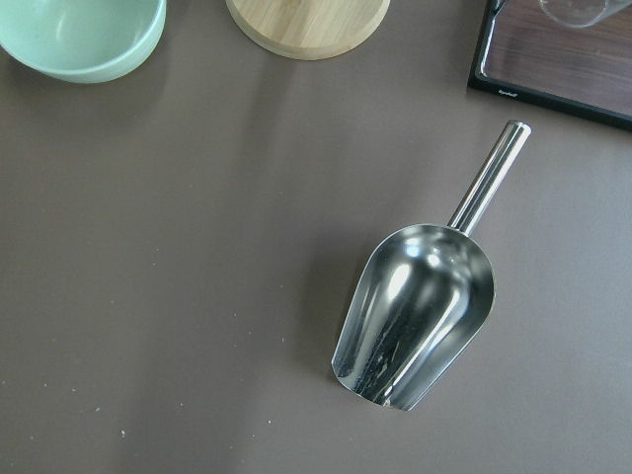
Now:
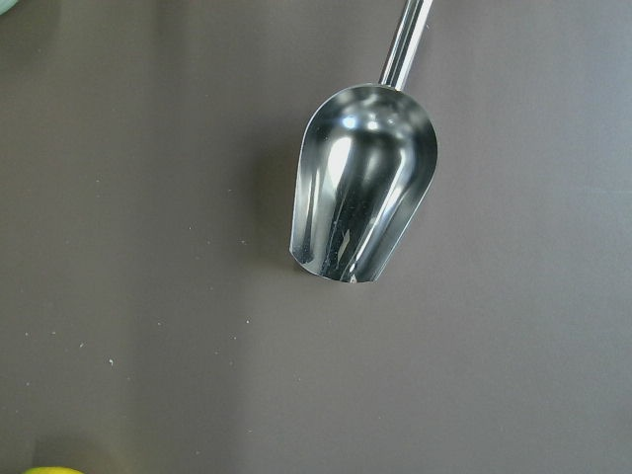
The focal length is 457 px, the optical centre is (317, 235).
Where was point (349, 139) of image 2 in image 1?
[408, 266]
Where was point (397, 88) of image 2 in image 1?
[465, 234]
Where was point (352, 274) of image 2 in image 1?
[386, 397]
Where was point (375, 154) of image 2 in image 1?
[431, 286]
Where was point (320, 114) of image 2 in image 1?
[389, 240]
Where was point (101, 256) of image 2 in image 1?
[141, 322]
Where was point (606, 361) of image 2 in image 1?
out of view
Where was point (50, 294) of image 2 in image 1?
[81, 350]
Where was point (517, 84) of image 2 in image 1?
[569, 247]
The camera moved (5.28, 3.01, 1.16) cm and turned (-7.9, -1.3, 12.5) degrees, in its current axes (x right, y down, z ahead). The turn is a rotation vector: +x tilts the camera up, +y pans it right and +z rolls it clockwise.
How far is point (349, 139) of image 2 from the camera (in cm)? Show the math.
Same point in image 1: (408, 266)
Lens distortion: small
Corrected for the turn = (408, 266) rotated by (7.9, 1.3, -12.5) degrees = (417, 182)
Parallax in x = 417 - 349 = 68 px
Pixels from centre = 417 - 317 = 100 px
Depth = (focal length * move right - pixels from centre * move ahead) / parallax = (457 * 5.28 - 100 * 1.16) / 68 = (2412.96 - 116) / 68 = 2296.96 / 68 = 33.8 cm
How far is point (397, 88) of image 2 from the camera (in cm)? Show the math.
Same point in image 1: (465, 234)
Lens distortion: small
Corrected for the turn = (465, 234) rotated by (7.9, 1.3, -12.5) degrees = (468, 137)
Parallax in x = 468 - 397 = 71 px
Pixels from centre = 468 - 317 = 151 px
Depth = (focal length * move right - pixels from centre * move ahead) / parallax = (457 * 5.28 - 151 * 1.16) / 71 = (2412.96 - 175.16) / 71 = 2237.8 / 71 = 31.5 cm
